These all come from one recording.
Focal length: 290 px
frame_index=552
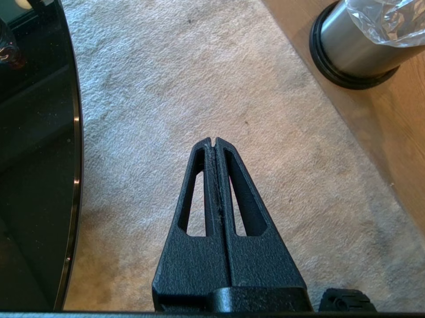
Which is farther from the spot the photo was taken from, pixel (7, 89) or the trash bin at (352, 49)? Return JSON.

{"value": "trash bin at (352, 49)"}

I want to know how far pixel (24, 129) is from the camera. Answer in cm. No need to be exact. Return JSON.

{"value_cm": 22}

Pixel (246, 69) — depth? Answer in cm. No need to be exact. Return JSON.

{"value_cm": 71}

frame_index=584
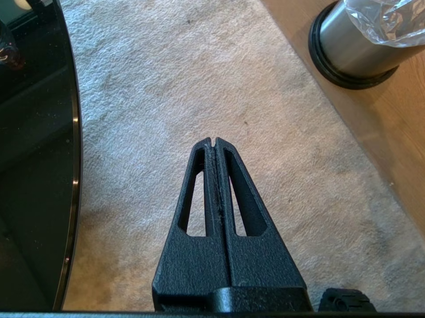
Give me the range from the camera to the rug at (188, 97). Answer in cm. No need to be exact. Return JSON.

{"value_cm": 69}

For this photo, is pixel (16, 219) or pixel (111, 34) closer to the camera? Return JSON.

{"value": "pixel (16, 219)"}

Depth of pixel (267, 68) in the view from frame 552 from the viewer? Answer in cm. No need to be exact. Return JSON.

{"value_cm": 72}

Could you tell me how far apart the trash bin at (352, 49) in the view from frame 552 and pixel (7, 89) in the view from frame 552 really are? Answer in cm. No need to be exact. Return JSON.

{"value_cm": 65}

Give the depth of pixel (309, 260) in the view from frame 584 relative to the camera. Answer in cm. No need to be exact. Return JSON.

{"value_cm": 67}

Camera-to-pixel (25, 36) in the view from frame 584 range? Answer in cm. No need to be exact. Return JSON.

{"value_cm": 23}

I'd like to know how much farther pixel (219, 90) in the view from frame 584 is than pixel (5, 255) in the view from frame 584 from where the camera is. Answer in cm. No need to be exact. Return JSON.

{"value_cm": 50}

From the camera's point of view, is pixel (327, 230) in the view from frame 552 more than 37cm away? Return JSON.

{"value": true}

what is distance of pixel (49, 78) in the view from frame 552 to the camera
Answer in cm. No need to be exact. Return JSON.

{"value_cm": 22}

